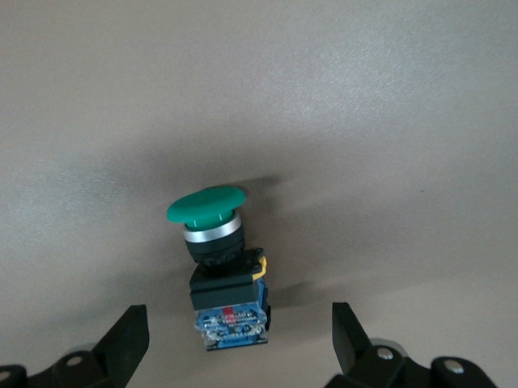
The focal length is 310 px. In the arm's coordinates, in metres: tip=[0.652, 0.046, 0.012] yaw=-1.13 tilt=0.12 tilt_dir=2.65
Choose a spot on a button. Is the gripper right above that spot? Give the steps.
Button: pixel (218, 267)
Where the gripper would land: (240, 309)
Error right in the image: about -0.010 m
Error up in the image: about 0.026 m
Image right, in the arm's axes = (cos(yaw), sin(yaw)) = (cos(-1.13), sin(-1.13)) = (0.427, -0.904)
Image up, in the arm's axes = (-sin(yaw), cos(yaw)) = (0.904, 0.427)
Move = error right * image right + error up * image up = -0.010 * (0.427, -0.904) + 0.026 * (0.904, 0.427) = (0.019, 0.020) m
New position = tip + move = (0.652, 0.046) + (0.019, 0.020) = (0.671, 0.066) m
Distance to move = sqrt(0.019^2 + 0.020^2) = 0.028 m
Lined up (within 0.02 m)? 0.028 >= 0.02, so no
